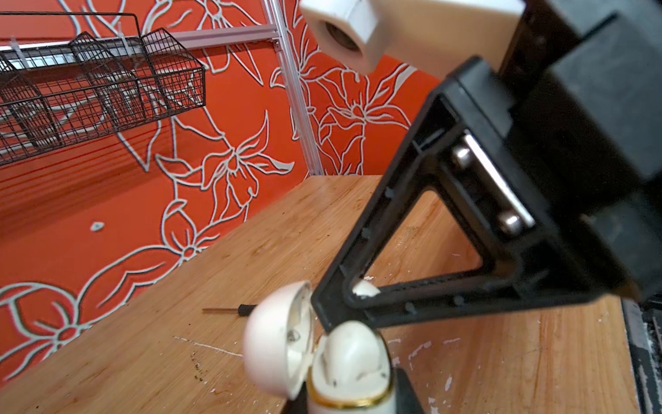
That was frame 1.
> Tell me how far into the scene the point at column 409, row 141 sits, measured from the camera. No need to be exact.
9 centimetres
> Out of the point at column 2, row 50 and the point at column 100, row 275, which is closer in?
the point at column 2, row 50
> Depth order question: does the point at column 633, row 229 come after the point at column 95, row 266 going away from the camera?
no
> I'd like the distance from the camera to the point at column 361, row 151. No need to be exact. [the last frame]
89 centimetres
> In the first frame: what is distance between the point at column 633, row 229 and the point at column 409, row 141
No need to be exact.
5 centimetres
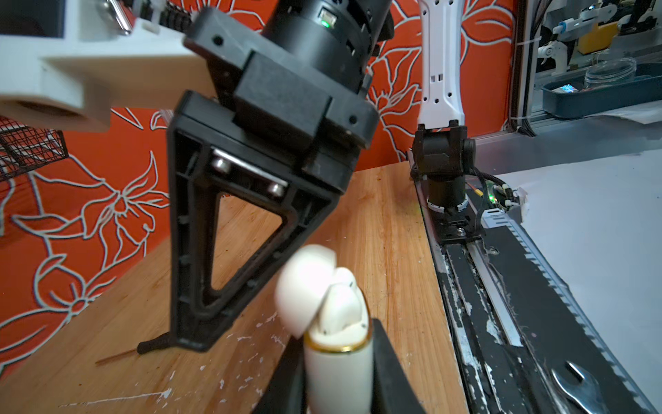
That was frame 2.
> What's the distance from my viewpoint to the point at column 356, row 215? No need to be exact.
50 centimetres
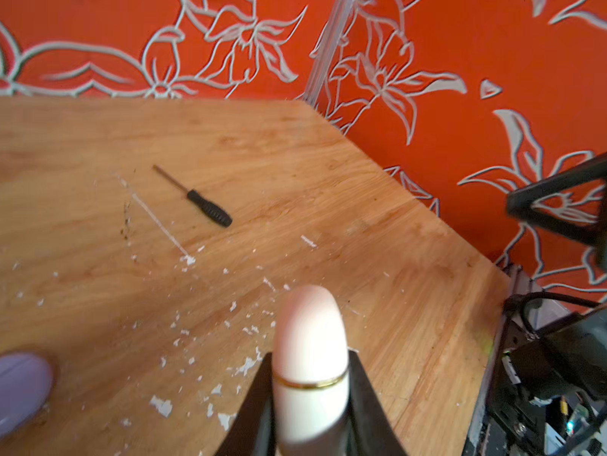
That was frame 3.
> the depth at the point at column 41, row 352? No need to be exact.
22 centimetres
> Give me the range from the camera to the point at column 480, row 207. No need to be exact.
62 centimetres
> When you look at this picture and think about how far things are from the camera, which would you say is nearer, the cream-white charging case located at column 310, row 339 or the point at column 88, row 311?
the cream-white charging case located at column 310, row 339
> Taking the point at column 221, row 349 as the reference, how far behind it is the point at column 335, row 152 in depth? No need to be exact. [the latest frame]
38 centimetres
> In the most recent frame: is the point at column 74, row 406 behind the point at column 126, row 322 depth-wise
no
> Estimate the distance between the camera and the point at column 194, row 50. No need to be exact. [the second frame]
7 centimetres
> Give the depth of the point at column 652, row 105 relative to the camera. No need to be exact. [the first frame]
5 centimetres
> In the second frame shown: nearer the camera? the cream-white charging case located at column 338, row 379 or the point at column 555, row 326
the cream-white charging case located at column 338, row 379
